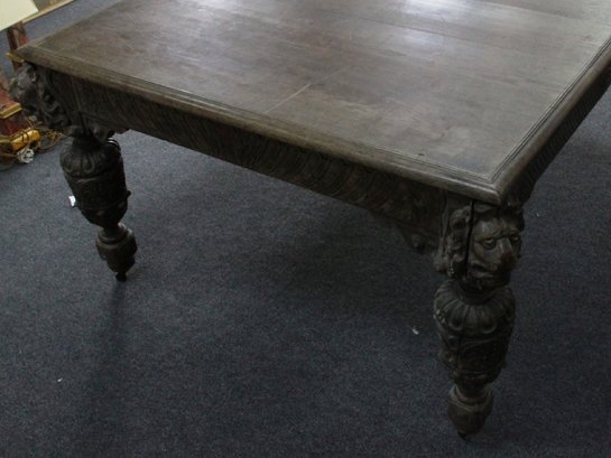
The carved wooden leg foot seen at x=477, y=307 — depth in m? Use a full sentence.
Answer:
The carved wooden leg foot seen at x=477, y=307 sits 3.21 metres from the camera.
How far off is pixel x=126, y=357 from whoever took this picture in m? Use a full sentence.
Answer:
From the lens, pixel x=126, y=357 is about 3.89 metres away.
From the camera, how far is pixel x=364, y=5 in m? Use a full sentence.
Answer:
Looking through the camera, pixel x=364, y=5 is about 3.78 metres away.
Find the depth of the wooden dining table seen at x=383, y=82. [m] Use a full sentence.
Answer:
In camera coordinates, the wooden dining table seen at x=383, y=82 has a depth of 3.32 metres.
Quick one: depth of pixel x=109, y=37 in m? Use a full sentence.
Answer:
The photo places pixel x=109, y=37 at a depth of 3.58 metres.
